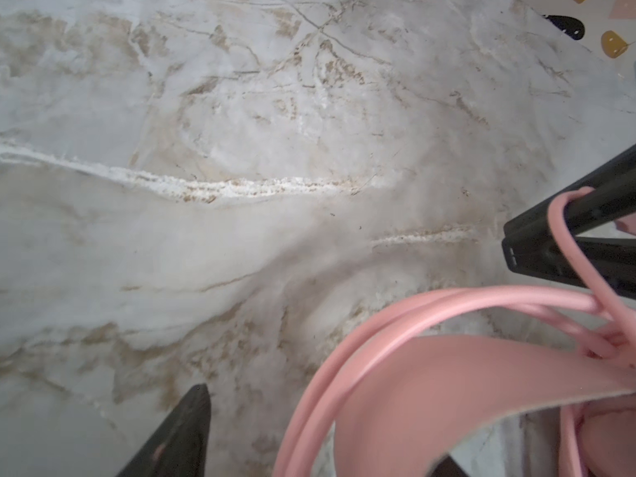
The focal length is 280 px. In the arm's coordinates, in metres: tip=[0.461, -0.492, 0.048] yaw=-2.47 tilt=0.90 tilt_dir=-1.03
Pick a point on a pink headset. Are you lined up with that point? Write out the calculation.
Pink headset: at (398, 433)
Spot straight below the gripper: (280, 397)
Offset right in the picture ≈ 0.020 m
Offset up in the picture ≈ -0.004 m
Picture right, in the arm's axes = (cos(yaw), sin(yaw)) = (cos(-2.47), sin(-2.47)) = (-0.783, -0.622)
Picture up, in the arm's axes = (-sin(yaw), cos(yaw)) = (0.622, -0.783)
Move = offset right × picture right + offset up × picture up = 0.020 × (-0.783, -0.622) + (-0.004) × (0.622, -0.783) = (-0.018, -0.009) m
Goal = tip + move = (0.461, -0.492) + (-0.018, -0.009) = (0.443, -0.501) m
Distance to move = √((-0.018)² + (-0.009)²) = 0.02012 m
Lined up (within 0.02 m)? 0.02012 ≥ 0.02, so no
